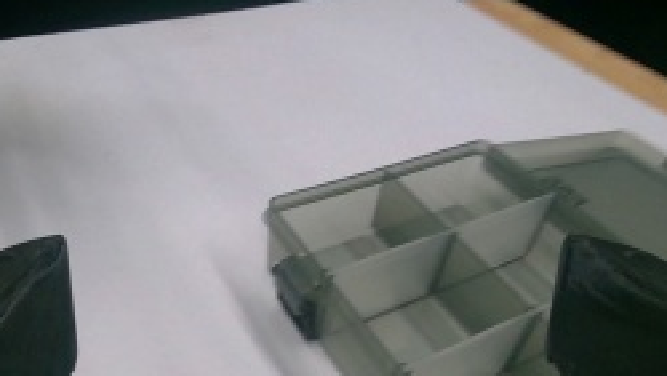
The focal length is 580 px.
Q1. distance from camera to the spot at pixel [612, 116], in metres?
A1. 0.45 m.

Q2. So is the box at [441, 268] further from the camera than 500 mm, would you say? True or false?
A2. False.

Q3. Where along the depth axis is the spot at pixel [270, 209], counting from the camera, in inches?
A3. 10 in.

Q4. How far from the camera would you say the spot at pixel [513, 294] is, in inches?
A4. 9 in.

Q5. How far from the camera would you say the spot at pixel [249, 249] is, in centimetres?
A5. 29 cm.

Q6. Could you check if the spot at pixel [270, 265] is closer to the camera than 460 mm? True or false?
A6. True.

